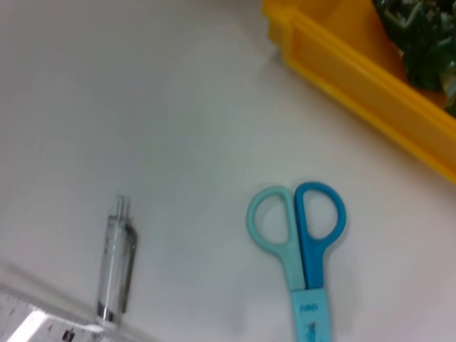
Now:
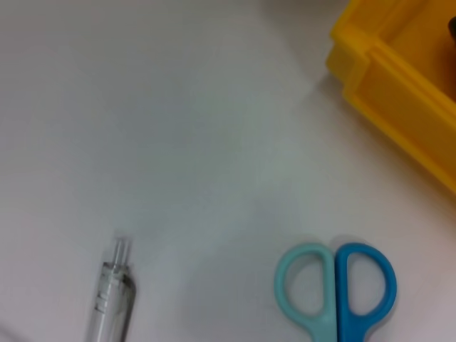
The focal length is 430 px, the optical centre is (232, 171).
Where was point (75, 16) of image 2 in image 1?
[66, 24]
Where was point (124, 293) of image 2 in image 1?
[127, 240]
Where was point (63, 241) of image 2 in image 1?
[75, 205]
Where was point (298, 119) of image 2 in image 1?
[256, 88]
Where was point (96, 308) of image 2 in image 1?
[106, 252]
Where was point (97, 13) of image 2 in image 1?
[85, 19]
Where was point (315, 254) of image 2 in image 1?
[278, 195]
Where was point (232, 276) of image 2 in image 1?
[213, 218]
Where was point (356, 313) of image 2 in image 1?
[315, 237]
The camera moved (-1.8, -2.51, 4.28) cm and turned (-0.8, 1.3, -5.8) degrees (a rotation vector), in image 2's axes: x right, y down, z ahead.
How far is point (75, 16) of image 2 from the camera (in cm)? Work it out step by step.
In image 1: (66, 24)
Lens distortion: small
Without the rotation = (66, 24) rotated by (0.8, -1.3, 5.8) degrees = (70, -1)
Parallax in y = -1 - 16 = -17 px
Pixels from centre = -1 - 171 = -172 px
Depth = (focal length * move down - pixels from centre * move ahead) / parallax = (430 * (-2.51) - (-172) * 4.28) / (-17) = (-1079.3 - (-736.16)) / (-17) = -343.14 / (-17) = 20.2 cm
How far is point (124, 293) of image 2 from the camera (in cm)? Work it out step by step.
In image 1: (127, 240)
Lens distortion: small
Without the rotation = (127, 240) rotated by (0.8, -1.3, 5.8) degrees = (111, 223)
Parallax in y = 223 - 293 = -70 px
Pixels from centre = 223 - 171 = 52 px
Depth = (focal length * move down - pixels from centre * move ahead) / parallax = (430 * (-2.51) - 52 * 4.28) / (-70) = (-1079.3 - 222.56) / (-70) = -1301.86 / (-70) = 18.6 cm
